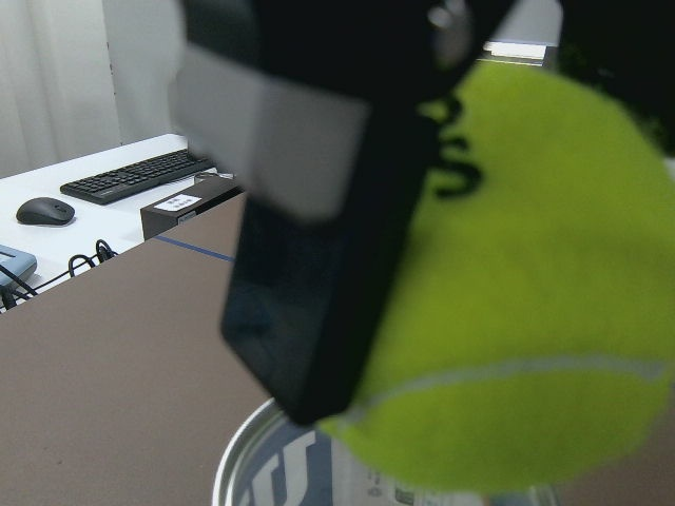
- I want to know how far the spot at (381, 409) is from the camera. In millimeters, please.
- 61 millimeters.
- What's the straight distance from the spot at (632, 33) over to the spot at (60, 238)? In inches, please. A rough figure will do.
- 39 inches.
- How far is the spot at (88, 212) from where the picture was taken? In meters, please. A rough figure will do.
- 1.01 meters.
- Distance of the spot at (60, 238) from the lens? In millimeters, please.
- 897 millimeters.
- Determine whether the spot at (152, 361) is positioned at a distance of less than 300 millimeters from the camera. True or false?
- False.
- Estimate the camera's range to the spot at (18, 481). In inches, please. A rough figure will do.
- 13 inches.
